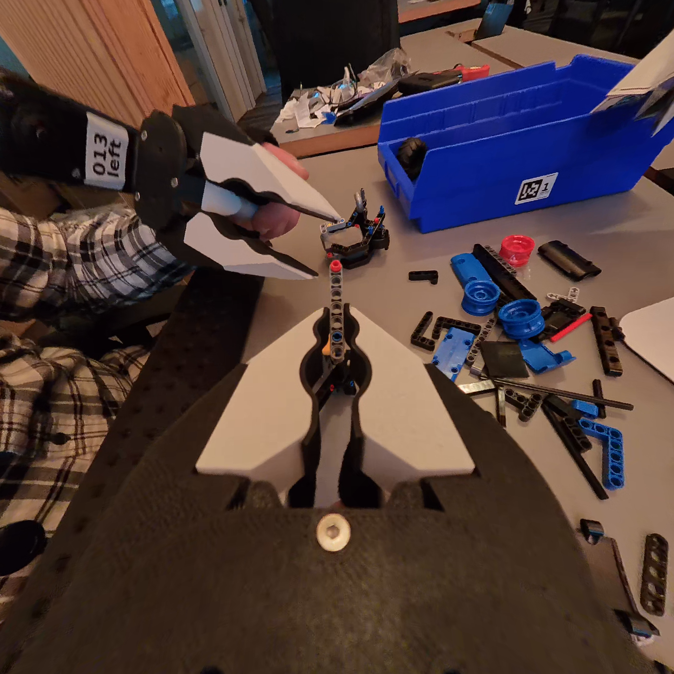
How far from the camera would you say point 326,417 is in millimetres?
238

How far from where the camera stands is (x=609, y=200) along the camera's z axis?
0.351 meters

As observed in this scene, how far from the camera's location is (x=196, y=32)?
3.103 meters

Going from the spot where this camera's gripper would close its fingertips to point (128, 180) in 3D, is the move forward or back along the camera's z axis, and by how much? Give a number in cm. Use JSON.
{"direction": "forward", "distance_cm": 5.0}

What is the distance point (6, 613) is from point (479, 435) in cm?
33.1

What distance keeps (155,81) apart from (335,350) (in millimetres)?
658

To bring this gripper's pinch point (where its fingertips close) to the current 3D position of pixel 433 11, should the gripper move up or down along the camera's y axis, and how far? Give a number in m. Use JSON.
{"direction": "up", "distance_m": 1.397}

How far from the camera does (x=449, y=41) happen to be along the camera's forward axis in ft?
3.290

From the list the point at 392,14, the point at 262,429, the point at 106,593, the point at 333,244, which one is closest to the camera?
the point at 106,593

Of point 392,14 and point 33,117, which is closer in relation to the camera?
point 33,117

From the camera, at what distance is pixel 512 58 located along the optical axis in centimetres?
72.2

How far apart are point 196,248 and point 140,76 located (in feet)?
1.675

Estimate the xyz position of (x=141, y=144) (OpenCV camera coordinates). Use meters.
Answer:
(-0.134, -0.133, 0.195)

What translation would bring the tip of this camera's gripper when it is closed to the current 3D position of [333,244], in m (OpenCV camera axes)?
(-0.005, -0.093, 0.179)

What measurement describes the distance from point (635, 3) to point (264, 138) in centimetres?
261.9

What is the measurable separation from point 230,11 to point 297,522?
6.225m

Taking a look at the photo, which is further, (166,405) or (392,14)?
(392,14)

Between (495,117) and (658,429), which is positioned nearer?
(658,429)

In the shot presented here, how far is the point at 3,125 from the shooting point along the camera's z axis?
0.432 ft

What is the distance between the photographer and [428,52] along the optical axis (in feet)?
3.132

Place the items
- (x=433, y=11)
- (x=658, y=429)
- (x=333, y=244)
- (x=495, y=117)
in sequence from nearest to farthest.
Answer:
(x=658, y=429) → (x=333, y=244) → (x=495, y=117) → (x=433, y=11)

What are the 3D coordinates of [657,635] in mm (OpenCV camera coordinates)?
(156, 145, 137)

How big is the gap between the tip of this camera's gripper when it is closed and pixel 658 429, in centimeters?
23.5

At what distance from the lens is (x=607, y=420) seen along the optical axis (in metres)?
0.200

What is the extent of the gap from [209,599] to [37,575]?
0.825 feet

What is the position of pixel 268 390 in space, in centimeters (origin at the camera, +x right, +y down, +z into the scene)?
(-2.0, 1.6, 8.4)

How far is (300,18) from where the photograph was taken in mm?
808
